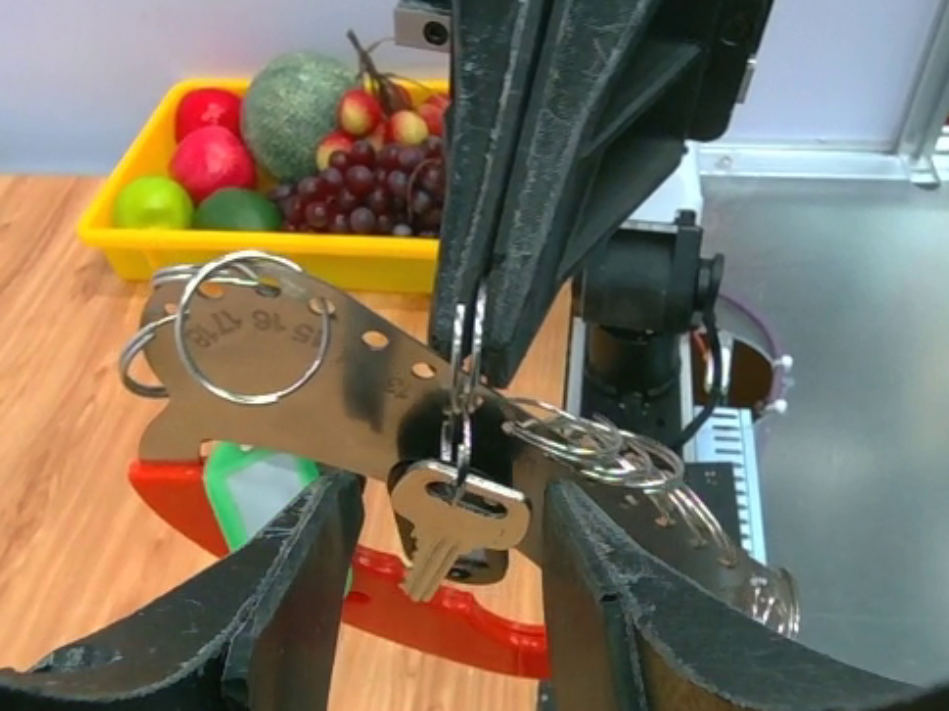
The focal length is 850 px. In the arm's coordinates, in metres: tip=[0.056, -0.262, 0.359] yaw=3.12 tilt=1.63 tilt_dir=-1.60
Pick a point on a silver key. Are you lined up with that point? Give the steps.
Silver key: pixel (478, 520)
Spot straight below the gripper: (441, 495)
Gap right in the image ≈ 0.006 m
Gap up in the image ≈ -0.007 m
Image right, in the arm's axes = (cos(yaw), sin(yaw)) = (cos(3.12), sin(3.12)) = (-1.000, 0.022)
Image up, in the arm's axes = (-sin(yaw), cos(yaw)) = (-0.022, -1.000)
Move = gap right × image right + gap up × image up = 0.006 × (-1.000, 0.022) + (-0.007) × (-0.022, -1.000) = (-0.006, 0.007) m
Target = tip + move = (0.056, -0.262) + (-0.006, 0.007) = (0.050, -0.255) m
Length of the move = √((-0.006)² + 0.007²) = 0.009 m
Lined up (within 0.02 m)? 0.009 < 0.02, so yes
